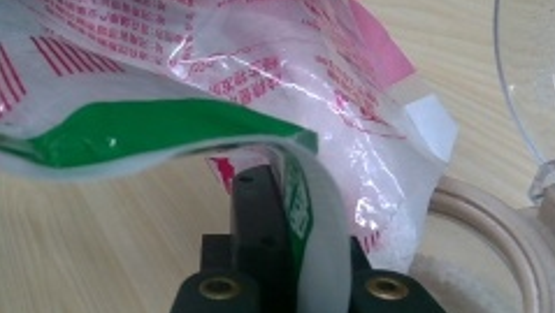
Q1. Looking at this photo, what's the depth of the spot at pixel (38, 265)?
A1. 291 millimetres

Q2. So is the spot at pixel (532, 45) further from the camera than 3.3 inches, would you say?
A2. Yes

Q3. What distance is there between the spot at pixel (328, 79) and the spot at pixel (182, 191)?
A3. 187 millimetres

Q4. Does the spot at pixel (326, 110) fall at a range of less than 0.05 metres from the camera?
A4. No

